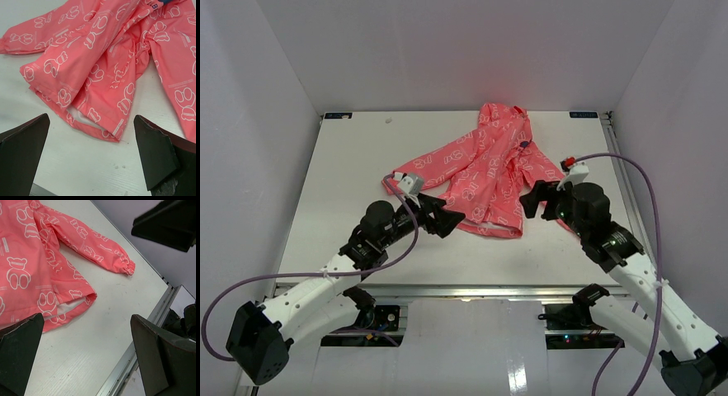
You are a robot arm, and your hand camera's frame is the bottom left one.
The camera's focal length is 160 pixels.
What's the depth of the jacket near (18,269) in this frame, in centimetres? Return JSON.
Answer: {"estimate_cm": 26.4}
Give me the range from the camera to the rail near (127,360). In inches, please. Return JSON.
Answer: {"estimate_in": 15.8}
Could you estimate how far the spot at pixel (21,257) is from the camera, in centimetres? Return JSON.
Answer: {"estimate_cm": 28.2}
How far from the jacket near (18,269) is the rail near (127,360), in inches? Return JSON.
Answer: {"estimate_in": 12.7}
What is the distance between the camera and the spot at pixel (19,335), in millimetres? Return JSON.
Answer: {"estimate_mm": 102}
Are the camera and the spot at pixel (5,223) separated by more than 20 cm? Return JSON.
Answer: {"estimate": true}
